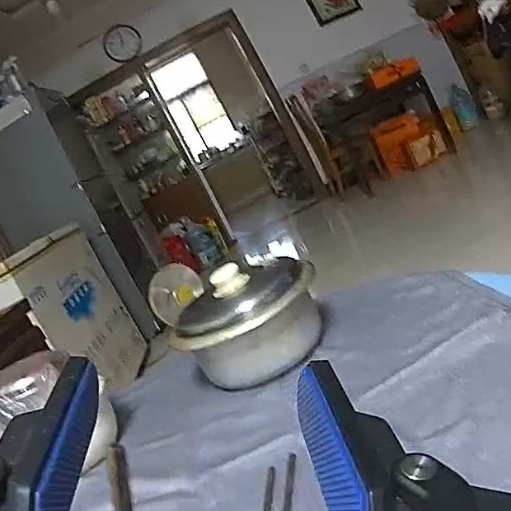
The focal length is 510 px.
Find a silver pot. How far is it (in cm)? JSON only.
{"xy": [253, 325], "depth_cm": 58.8}
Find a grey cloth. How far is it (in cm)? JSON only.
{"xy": [481, 385], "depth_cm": 39.3}
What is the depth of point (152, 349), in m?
2.961
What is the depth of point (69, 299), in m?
2.281
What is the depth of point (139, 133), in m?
4.962
